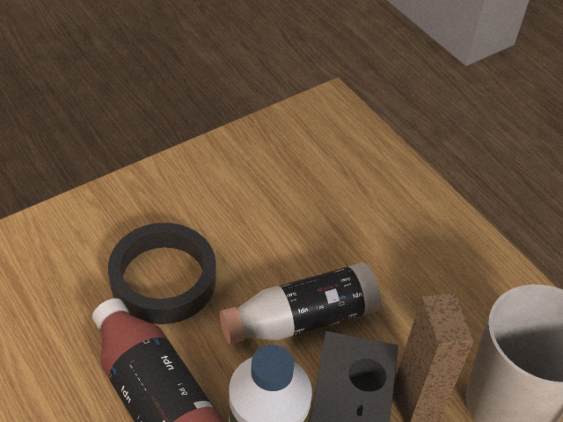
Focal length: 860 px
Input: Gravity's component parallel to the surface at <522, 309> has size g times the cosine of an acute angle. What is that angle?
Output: 3°
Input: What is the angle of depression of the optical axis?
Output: 50°
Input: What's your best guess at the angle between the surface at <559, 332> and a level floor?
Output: 87°
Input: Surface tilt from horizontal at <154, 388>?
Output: 16°
